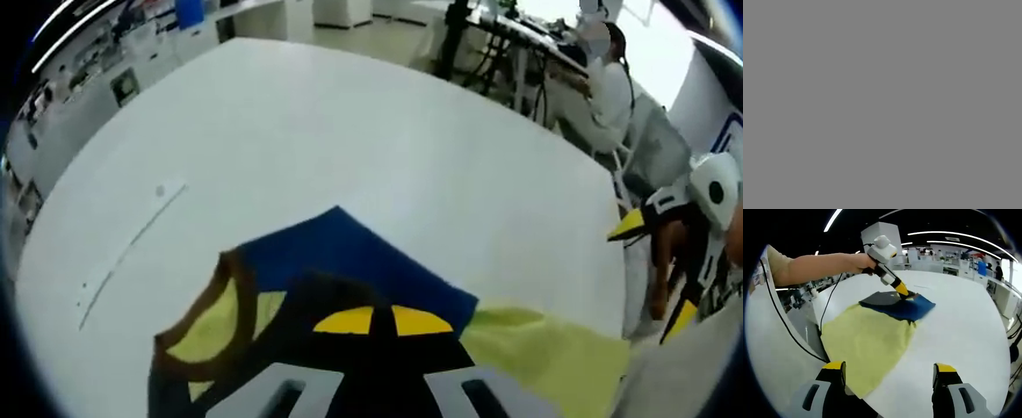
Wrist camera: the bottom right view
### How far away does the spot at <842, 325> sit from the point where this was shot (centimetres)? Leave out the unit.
32.8

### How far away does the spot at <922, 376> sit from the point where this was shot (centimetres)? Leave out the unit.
14.4

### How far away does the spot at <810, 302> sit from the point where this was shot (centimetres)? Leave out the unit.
91.2

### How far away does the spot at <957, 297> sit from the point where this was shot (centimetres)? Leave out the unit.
33.9

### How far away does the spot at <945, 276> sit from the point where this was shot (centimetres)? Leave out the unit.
67.0

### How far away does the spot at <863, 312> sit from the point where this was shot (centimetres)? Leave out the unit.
37.3

